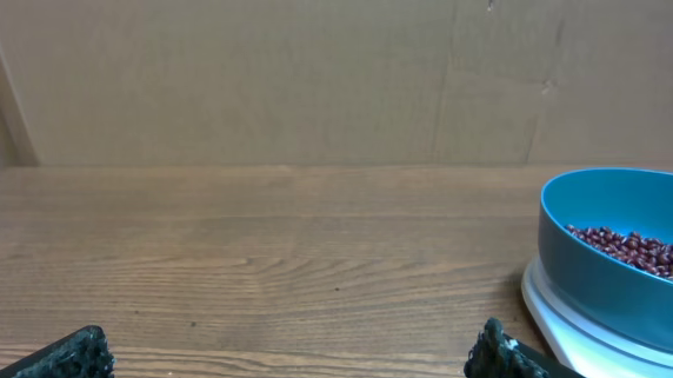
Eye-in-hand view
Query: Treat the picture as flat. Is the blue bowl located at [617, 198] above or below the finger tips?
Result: Above
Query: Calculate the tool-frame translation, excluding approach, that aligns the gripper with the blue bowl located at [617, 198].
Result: Right: 281mm, down: 63mm
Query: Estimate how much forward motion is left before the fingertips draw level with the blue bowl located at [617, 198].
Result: Approx. 235mm
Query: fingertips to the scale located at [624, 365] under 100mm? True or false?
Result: False
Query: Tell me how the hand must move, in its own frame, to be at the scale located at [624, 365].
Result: Right: 217mm, down: 129mm, forward: 111mm
